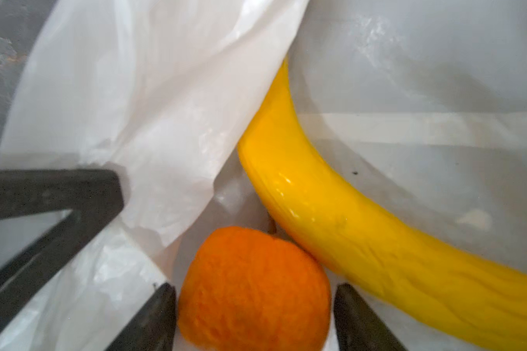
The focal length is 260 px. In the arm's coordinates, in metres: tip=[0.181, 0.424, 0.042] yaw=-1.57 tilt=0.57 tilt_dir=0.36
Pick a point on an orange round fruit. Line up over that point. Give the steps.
Orange round fruit: pixel (255, 287)
Going straight down, the gripper lands at: (254, 294)
Gap right in the image ≈ 0.003 m
Gap up in the image ≈ 0.008 m
Image right, in the arm's axes = (cos(yaw), sin(yaw)) = (cos(-1.57), sin(-1.57)) = (0.001, -1.000)
Image up, in the arm's axes = (-sin(yaw), cos(yaw)) = (1.000, 0.001)
Move = gap right × image right + gap up × image up = 0.003 × (0.001, -1.000) + 0.008 × (1.000, 0.001) = (0.008, -0.003) m
Goal = tip + move = (0.181, 0.424) + (0.008, -0.003) = (0.189, 0.421) m
Length of the move = √(0.008² + (-0.003)²) = 0.009 m
Lined up already (within 0.02 m)? 0.009 < 0.02, so yes
